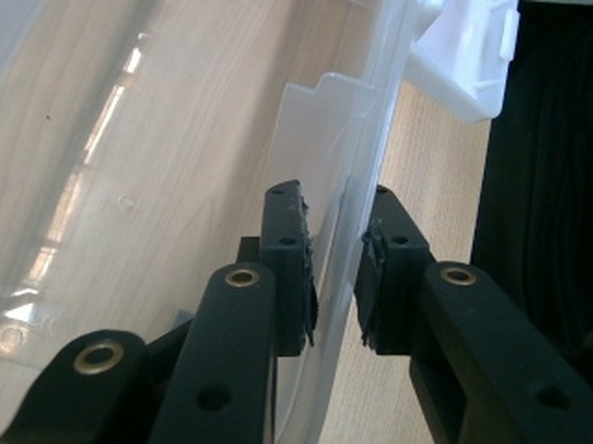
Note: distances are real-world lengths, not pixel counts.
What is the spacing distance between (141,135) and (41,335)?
9.2 centimetres

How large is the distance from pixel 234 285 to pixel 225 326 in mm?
12

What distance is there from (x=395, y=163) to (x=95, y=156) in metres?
0.139

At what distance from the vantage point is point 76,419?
0.160 ft

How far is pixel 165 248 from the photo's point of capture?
6.66 inches

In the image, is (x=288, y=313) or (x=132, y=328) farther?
(x=132, y=328)

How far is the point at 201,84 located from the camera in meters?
0.190

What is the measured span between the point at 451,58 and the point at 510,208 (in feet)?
0.414

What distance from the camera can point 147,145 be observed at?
17.9 cm

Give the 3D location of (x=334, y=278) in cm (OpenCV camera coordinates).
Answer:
(0.9, 1.3, 9.1)

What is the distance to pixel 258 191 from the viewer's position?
18.2cm

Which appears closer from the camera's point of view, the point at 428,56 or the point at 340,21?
the point at 428,56

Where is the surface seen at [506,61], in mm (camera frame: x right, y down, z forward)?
(71, -54, 134)

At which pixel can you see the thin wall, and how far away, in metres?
[340, 278], 0.090 metres

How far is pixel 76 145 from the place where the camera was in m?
0.174

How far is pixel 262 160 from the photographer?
0.612 ft

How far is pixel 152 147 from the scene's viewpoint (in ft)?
0.587

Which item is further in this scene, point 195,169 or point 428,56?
point 195,169
